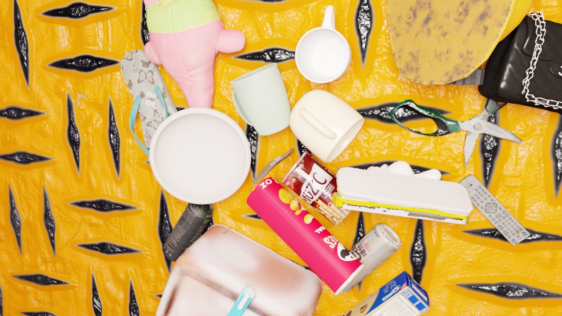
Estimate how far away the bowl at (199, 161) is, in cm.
73.2
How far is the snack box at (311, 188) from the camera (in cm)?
69.4
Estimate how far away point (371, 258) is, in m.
0.681
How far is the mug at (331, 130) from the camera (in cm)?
64.6
